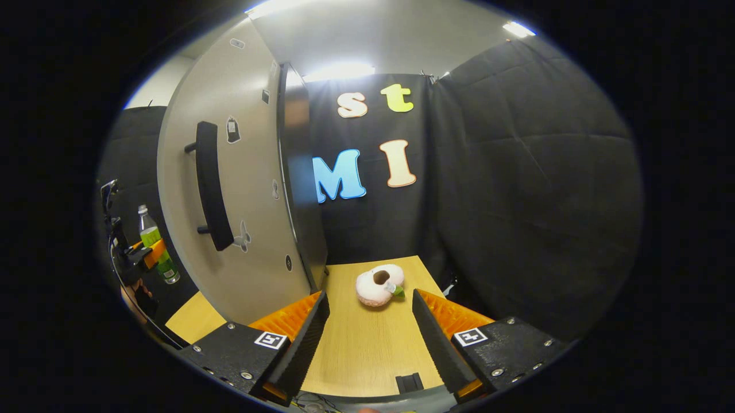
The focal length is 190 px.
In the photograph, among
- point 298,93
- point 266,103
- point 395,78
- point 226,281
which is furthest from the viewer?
point 395,78

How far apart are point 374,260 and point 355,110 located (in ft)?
3.27

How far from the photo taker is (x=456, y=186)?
0.86 m

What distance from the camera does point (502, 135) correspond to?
558 mm

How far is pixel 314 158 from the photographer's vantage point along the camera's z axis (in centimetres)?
91.0

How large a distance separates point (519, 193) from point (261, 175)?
0.84m

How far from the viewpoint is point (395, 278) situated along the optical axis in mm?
587

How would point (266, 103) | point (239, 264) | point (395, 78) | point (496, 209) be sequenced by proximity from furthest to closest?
point (395, 78) → point (496, 209) → point (266, 103) → point (239, 264)

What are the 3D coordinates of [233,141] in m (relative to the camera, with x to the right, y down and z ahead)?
(-0.193, -0.112, 0.190)

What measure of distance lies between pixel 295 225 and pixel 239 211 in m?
0.24

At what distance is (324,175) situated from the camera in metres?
0.91

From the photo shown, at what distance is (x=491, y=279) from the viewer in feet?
2.19

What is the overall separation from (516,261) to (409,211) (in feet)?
2.06

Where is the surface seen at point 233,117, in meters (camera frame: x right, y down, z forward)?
(-0.200, -0.156, 0.181)

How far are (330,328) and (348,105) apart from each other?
4.069 ft

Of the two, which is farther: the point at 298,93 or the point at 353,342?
the point at 298,93

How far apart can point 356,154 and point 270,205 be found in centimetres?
70.7

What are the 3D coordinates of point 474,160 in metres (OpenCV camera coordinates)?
(0.506, -0.273, 0.739)

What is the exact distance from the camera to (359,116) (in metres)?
0.94

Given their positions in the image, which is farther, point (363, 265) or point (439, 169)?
point (439, 169)

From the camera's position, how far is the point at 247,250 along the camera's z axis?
21.2 centimetres

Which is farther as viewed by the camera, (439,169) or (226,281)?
(439,169)

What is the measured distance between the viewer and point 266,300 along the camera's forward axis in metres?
0.22
